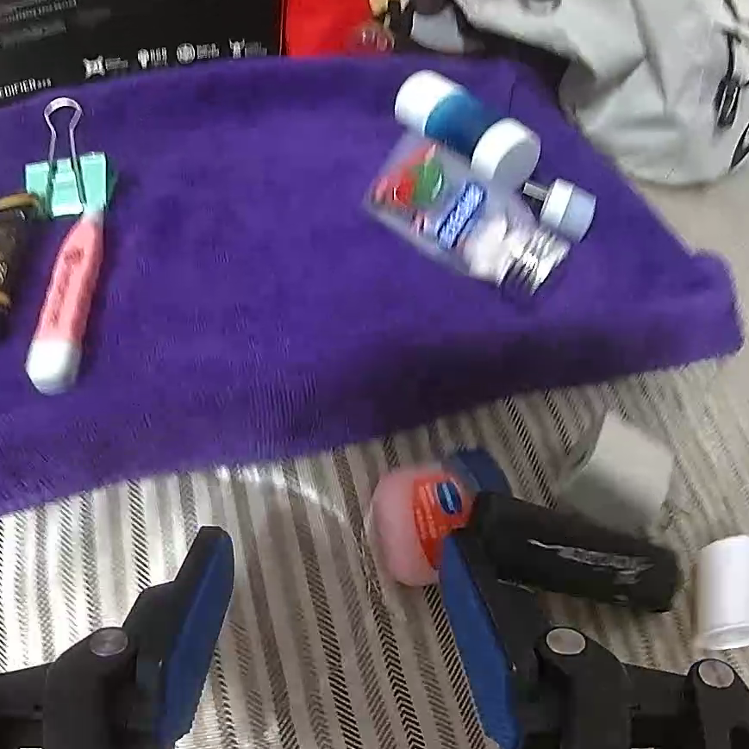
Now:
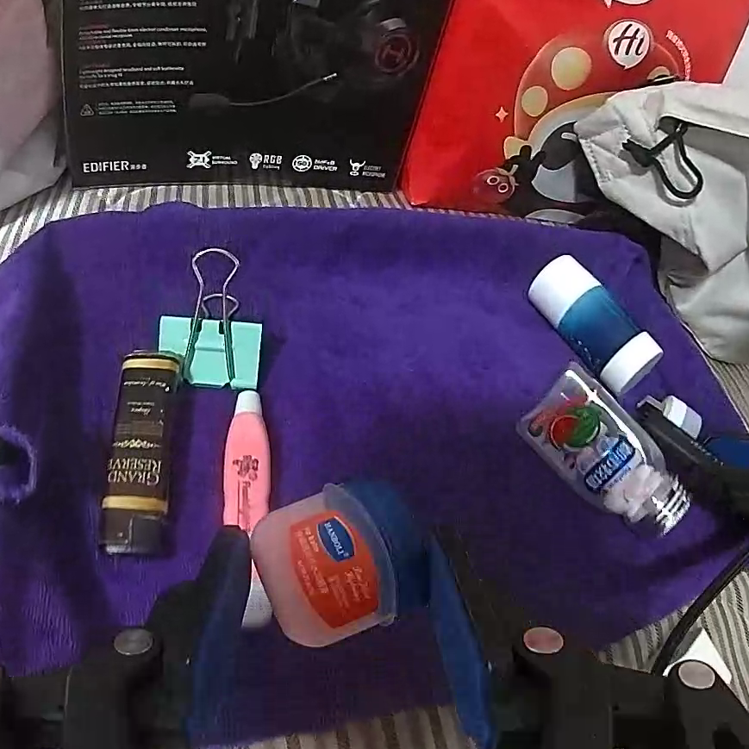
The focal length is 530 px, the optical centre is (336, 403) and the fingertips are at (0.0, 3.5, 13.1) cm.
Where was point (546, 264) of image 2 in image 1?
[405, 81]
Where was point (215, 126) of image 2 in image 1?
[101, 34]
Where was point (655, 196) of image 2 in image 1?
[519, 11]
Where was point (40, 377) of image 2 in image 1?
out of view
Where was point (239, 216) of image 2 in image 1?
[105, 88]
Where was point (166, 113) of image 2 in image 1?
[59, 32]
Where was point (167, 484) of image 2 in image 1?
[10, 284]
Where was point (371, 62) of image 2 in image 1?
out of view
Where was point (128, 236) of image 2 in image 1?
[13, 122]
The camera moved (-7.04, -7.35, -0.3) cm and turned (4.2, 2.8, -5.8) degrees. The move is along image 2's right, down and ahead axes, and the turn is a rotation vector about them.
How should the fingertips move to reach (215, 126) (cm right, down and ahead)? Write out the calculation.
Match in image 1: (101, 34)
Lens distortion: too large to triangulate
Depth by eye ≈ 26.9 cm
Right of the camera ≈ -7.0 cm
Down from the camera ≈ -16.0 cm
Offset = (right, down, depth) − fingertips = (-7.0, -16.0, 26.9) − (0.0, 3.5, 13.1) = (-7.0, -19.5, 13.8) cm
Between the fingers? no
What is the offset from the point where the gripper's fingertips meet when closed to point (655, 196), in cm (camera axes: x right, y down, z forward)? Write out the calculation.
Match in image 1: (519, 11)
Lens distortion: too large to triangulate
Depth by eye ≈ 24.7 cm
Right of the camera ≈ 18.3 cm
Down from the camera ≈ -11.9 cm
Offset = (right, down, depth) − fingertips = (18.3, -11.9, 24.7) − (0.0, 3.5, 13.1) = (18.3, -15.4, 11.6) cm
Between the fingers? no
